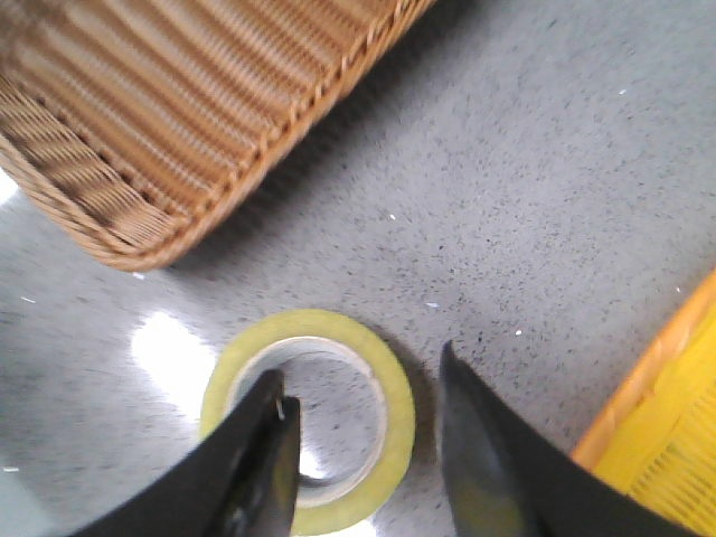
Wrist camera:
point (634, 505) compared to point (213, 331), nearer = point (634, 505)
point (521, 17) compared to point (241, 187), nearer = point (241, 187)
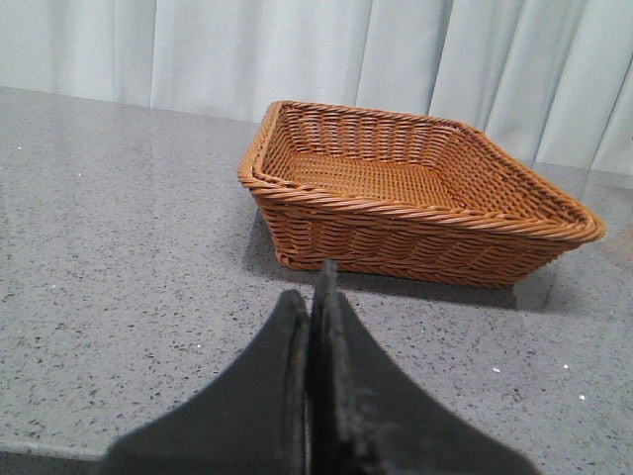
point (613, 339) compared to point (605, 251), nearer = point (613, 339)
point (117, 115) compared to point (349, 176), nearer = point (349, 176)
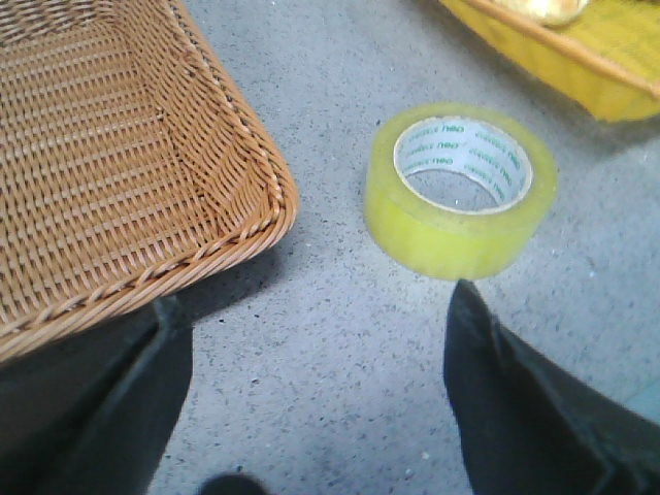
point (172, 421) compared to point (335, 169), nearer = point (172, 421)
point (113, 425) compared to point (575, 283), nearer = point (113, 425)
